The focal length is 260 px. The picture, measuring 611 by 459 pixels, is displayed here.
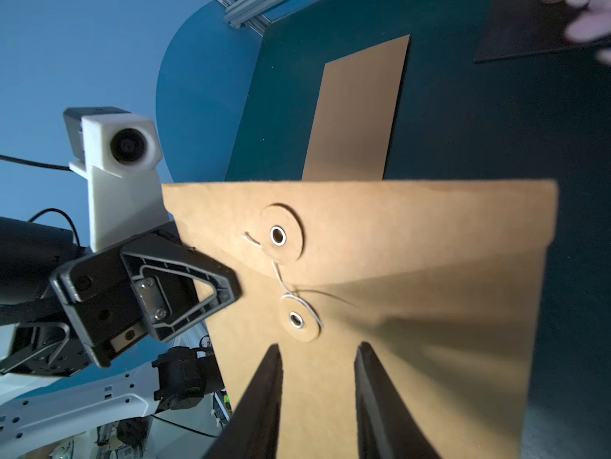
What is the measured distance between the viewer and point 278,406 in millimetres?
96

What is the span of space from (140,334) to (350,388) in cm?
14.8

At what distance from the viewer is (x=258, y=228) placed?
117 mm

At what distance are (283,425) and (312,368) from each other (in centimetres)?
6.2

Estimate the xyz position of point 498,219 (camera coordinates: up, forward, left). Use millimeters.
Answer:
(2, 64, -50)

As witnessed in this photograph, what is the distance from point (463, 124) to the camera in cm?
30.2

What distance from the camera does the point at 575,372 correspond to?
218 millimetres

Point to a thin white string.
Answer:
(279, 278)

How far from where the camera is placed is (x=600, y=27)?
223 millimetres

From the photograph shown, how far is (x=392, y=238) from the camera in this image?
83 mm

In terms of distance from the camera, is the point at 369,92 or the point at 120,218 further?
the point at 369,92

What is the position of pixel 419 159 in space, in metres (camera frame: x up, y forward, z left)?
(0.088, 0.335, -0.153)

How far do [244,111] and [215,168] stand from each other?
6.74 inches

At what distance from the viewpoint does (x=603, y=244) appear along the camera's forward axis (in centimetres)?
21.2

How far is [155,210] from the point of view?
7.48 inches

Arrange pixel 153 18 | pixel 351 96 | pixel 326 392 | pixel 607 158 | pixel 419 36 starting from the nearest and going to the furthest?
pixel 326 392, pixel 607 158, pixel 419 36, pixel 351 96, pixel 153 18

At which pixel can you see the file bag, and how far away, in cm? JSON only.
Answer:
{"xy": [404, 258], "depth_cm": 8.3}

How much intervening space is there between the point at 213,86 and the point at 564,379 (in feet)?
2.682

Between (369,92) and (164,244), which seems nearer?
(164,244)
